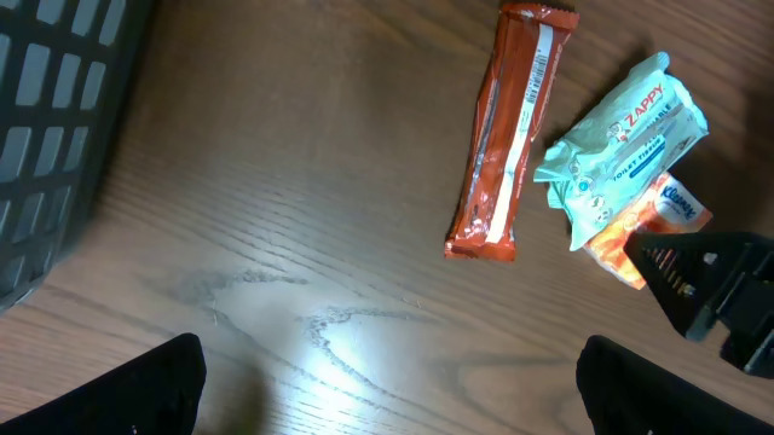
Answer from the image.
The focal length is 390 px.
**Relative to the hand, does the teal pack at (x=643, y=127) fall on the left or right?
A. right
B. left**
A

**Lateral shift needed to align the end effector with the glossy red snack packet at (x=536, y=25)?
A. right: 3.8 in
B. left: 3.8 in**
A

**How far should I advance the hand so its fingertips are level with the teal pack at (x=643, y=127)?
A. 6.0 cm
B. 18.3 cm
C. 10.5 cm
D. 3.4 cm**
B

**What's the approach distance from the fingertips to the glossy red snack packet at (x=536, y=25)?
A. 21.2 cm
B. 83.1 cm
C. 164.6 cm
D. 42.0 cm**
A

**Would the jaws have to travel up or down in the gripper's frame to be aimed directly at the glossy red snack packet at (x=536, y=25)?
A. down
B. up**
B

